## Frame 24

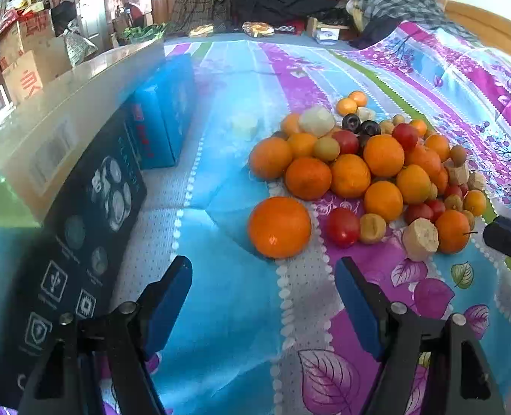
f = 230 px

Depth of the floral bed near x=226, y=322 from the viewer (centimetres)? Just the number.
12.9
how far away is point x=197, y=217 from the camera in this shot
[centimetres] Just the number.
17.8
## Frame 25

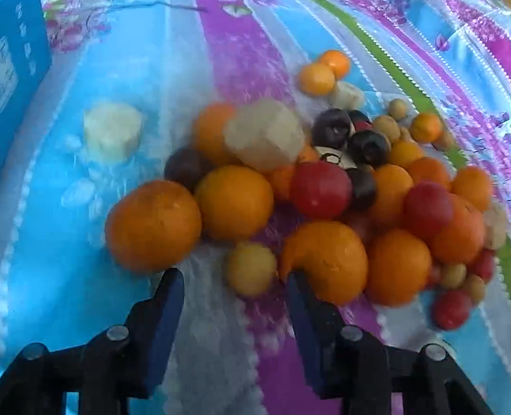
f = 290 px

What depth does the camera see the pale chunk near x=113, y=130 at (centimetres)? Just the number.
13.4
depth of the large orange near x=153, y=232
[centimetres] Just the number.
10.0
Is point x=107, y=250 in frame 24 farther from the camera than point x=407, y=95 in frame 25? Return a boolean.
false
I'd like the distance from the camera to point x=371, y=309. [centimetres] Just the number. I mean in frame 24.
7.0
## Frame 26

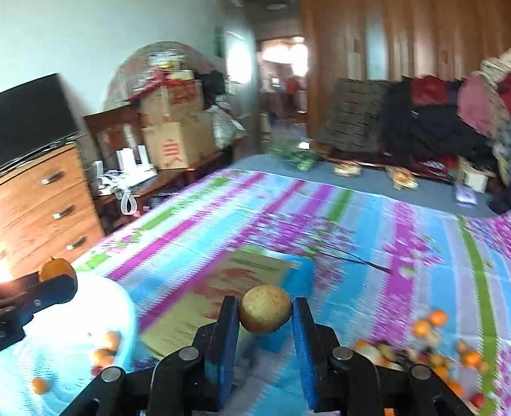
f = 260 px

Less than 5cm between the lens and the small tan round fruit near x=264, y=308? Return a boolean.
false
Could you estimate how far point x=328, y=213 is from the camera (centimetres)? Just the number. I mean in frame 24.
19.5
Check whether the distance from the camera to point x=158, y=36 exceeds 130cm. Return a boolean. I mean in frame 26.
true
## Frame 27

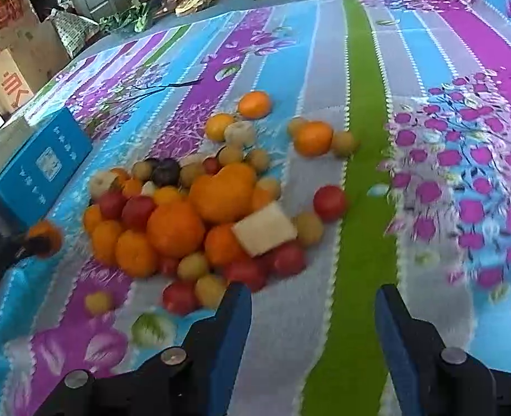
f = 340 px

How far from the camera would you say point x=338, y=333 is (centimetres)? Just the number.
19.5
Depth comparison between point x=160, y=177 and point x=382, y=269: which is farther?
point x=160, y=177
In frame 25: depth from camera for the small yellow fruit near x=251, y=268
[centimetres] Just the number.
12.3
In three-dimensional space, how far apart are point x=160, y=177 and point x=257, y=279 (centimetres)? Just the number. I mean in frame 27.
14.3
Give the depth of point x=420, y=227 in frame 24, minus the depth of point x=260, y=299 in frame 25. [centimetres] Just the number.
2.8
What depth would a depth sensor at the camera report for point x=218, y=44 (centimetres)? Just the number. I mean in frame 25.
25.1
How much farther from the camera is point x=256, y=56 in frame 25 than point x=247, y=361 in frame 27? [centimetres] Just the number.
5.4
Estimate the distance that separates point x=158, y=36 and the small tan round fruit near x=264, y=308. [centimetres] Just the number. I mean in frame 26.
237.7
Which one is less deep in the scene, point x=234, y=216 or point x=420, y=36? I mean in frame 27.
point x=234, y=216
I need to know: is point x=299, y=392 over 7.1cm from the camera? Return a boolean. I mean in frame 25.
true
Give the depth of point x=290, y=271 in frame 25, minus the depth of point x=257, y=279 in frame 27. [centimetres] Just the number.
-11.3
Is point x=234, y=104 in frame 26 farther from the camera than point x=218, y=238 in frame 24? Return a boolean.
true
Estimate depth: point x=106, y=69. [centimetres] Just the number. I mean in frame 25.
18.9
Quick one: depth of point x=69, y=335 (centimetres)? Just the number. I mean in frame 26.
39.2
